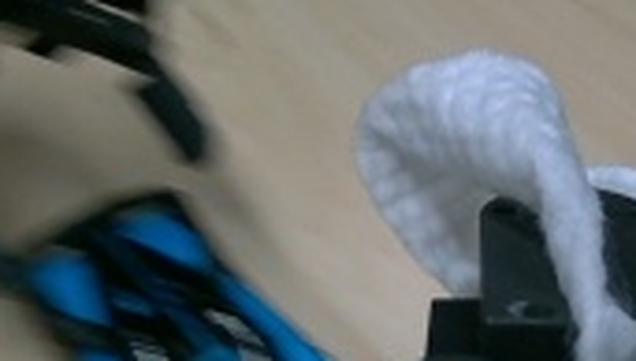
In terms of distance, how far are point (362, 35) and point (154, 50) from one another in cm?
18.4

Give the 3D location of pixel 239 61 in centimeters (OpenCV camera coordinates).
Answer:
(-4.0, -6.4, 45.7)

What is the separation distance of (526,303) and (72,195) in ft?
1.085

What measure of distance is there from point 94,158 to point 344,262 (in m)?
0.129

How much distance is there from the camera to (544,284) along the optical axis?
0.076 m

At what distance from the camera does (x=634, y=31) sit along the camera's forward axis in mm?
499

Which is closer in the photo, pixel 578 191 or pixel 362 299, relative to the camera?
pixel 578 191

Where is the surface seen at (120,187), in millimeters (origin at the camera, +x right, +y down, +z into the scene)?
(-84, 3, 383)

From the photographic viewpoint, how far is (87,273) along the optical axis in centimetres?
30.8

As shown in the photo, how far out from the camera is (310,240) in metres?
0.361

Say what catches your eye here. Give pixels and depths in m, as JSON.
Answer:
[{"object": "white wipe", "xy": [515, 176], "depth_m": 0.096}]

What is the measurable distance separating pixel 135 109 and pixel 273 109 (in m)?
0.066

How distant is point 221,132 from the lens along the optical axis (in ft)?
1.354

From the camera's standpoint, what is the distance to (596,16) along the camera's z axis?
0.509 metres

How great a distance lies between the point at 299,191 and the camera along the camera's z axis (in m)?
0.383

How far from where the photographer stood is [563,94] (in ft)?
1.456
